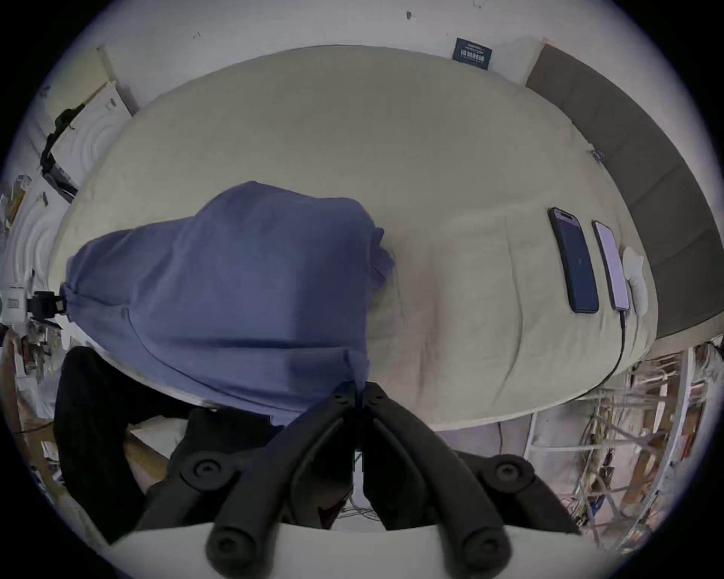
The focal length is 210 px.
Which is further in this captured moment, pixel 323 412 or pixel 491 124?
pixel 491 124

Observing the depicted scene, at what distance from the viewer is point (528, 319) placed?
6.91 inches

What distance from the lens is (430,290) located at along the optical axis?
0.577ft

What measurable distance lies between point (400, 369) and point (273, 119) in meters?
0.371

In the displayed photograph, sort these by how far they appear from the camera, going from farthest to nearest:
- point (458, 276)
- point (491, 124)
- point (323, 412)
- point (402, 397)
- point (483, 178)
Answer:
1. point (491, 124)
2. point (483, 178)
3. point (458, 276)
4. point (402, 397)
5. point (323, 412)

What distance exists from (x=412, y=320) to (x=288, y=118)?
326 mm

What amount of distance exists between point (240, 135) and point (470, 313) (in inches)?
14.84

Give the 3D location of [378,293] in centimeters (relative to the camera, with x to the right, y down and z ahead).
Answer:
(1.4, 0.3, 17.5)

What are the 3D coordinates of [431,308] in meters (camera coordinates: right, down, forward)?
(0.058, 0.015, 0.172)

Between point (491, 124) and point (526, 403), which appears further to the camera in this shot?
point (491, 124)

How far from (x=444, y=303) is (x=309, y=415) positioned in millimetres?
140

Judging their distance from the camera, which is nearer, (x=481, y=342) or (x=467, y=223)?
(x=481, y=342)

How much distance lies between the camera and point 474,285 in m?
0.179

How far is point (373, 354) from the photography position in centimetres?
16.2

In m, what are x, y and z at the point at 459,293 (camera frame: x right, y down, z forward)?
(0.085, 0.003, 0.176)

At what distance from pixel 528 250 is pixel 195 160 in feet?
1.534

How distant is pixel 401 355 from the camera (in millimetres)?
162

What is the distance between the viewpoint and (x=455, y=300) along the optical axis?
174 millimetres

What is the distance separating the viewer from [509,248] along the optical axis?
0.193 meters

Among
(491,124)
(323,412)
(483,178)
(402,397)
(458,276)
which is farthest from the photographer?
(491,124)

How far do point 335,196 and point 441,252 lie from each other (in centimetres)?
11.6

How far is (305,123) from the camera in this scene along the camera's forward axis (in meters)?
0.236

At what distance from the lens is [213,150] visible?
223mm
